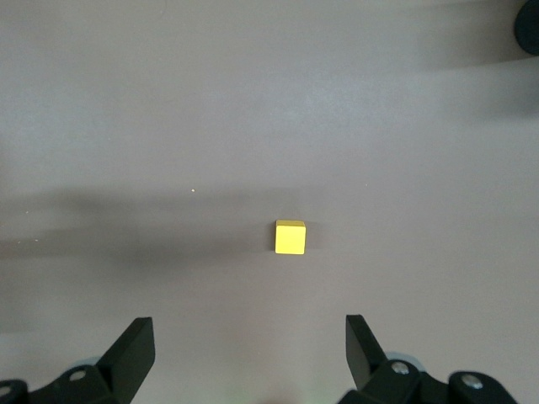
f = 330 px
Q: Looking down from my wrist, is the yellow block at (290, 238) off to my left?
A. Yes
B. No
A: B.
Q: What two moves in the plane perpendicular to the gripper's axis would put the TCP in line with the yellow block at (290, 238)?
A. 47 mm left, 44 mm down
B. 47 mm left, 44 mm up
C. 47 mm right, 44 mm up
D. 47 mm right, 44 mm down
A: D.
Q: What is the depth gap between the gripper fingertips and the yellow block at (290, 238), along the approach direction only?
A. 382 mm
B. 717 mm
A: A.
